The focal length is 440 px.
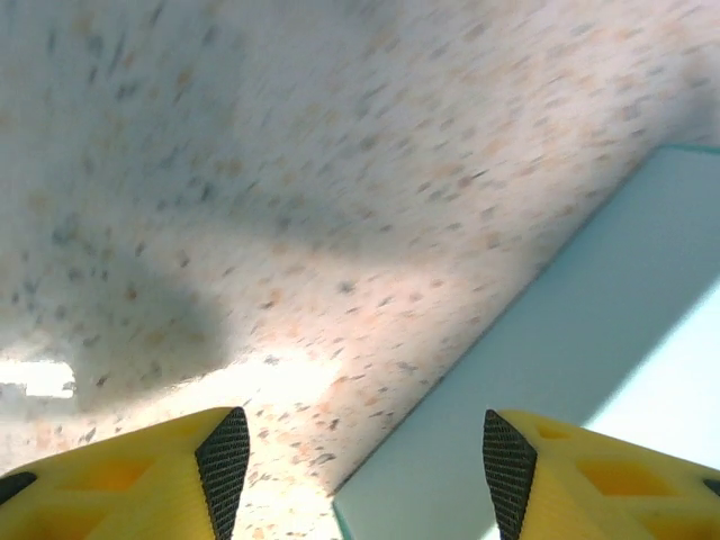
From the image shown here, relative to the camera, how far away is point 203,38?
0.08 m

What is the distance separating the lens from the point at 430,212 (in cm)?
11.2

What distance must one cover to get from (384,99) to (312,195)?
0.03 m

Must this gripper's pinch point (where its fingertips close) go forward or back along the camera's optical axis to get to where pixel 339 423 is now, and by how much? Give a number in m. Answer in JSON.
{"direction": "forward", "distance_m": 0.032}

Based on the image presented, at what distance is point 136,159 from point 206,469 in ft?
0.19

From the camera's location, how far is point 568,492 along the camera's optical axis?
5.9 centimetres

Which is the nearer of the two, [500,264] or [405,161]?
[405,161]

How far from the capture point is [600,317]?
0.11 meters

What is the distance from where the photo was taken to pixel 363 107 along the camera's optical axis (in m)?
0.10

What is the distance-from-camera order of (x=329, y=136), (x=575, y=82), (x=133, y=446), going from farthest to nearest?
(x=575, y=82) → (x=329, y=136) → (x=133, y=446)

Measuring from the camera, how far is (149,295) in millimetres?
92

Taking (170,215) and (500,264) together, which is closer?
(170,215)

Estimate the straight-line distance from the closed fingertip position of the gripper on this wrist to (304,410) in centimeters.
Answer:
3.1

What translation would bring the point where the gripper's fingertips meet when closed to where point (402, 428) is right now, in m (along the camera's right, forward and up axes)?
(0.012, 0.041, -0.014)

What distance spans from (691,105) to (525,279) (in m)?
0.08

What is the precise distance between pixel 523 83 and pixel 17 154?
10.9 centimetres

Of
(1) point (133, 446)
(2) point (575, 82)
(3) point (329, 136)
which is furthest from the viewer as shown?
(2) point (575, 82)

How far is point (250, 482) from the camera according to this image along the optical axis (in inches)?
4.73

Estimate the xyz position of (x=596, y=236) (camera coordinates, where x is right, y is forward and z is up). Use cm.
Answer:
(7.1, 13.1, 1.0)

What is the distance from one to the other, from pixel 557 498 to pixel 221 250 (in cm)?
7.6

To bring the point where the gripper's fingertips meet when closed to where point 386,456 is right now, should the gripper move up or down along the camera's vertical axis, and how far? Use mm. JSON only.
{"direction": "down", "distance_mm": 22}

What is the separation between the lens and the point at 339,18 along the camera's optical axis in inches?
3.43

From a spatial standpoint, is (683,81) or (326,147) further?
(683,81)

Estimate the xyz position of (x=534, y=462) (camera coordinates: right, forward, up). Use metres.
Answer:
(0.028, 0.070, -0.031)

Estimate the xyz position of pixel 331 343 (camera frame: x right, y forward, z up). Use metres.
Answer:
(-0.007, 0.114, -0.019)

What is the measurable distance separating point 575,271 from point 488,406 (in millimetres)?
47

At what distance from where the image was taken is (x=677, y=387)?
0.11 metres
